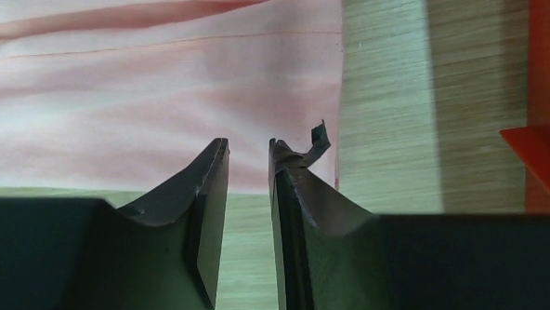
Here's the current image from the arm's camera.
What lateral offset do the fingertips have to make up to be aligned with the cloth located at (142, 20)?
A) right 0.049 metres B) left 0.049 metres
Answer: B)
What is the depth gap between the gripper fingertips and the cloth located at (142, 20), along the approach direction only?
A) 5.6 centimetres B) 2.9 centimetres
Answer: A)
